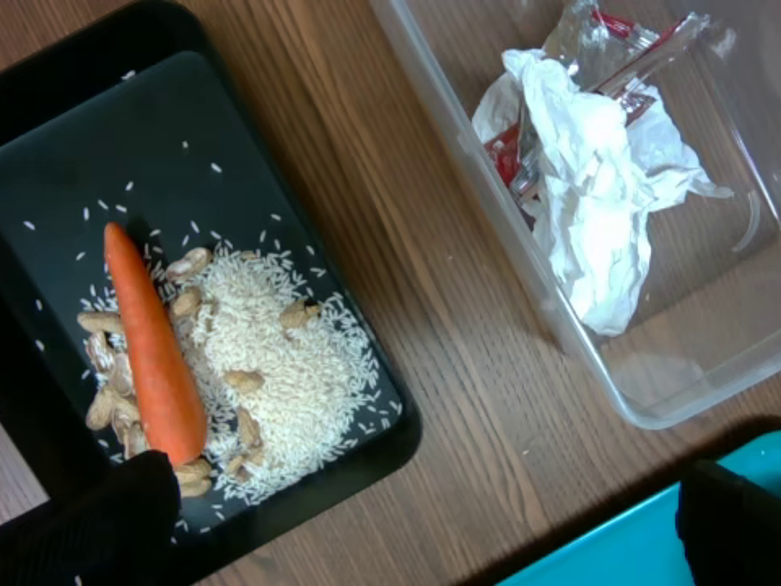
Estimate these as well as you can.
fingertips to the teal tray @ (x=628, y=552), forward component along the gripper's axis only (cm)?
15.5 centimetres in the pointing direction.

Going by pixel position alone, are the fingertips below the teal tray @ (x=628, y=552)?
No.

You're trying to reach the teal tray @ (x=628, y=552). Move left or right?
I'd say right.

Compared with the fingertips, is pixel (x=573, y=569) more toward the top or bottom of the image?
Pixel (x=573, y=569) is nearer the bottom of the image than the fingertips.

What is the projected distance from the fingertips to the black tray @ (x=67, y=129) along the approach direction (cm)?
Approx. 23.2 centimetres.

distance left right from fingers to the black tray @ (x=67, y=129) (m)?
Probably 0.201 metres left.

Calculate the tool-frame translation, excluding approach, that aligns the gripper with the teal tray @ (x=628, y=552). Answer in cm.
You'd move 12.7 centimetres right and 21.9 centimetres down.

